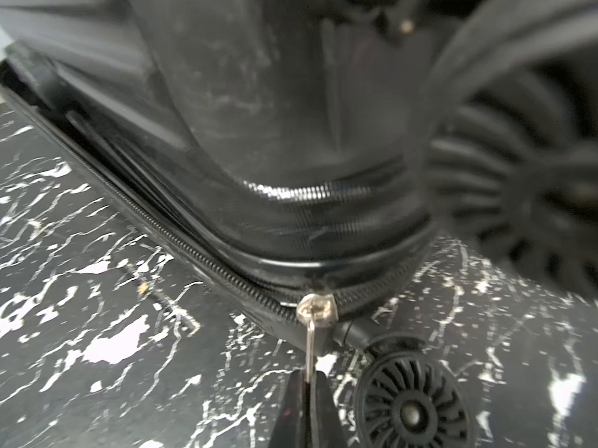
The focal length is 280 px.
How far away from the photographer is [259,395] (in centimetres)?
17.1

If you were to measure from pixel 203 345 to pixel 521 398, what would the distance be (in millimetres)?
199

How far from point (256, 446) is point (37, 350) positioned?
0.166m

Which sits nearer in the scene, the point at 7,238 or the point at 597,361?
the point at 597,361

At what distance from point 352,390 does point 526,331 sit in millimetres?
124

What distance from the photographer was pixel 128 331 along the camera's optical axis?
7.98 inches

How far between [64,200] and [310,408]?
0.327 m

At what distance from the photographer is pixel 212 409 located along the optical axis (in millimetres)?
169

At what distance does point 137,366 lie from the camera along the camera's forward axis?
7.41 inches

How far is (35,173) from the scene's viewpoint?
32.1cm

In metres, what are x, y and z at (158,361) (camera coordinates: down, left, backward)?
(0.085, 0.093, -0.189)

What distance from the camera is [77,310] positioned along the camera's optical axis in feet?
0.710

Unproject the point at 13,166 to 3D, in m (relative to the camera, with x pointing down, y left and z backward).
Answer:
(-0.061, 0.323, -0.333)

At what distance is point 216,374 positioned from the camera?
0.593ft

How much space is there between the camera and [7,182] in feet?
1.035

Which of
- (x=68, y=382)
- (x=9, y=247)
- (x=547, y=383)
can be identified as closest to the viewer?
(x=547, y=383)

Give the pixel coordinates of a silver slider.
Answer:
[316,310]

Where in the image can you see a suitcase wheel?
[415,410]

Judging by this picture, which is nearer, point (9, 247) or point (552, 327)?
point (552, 327)
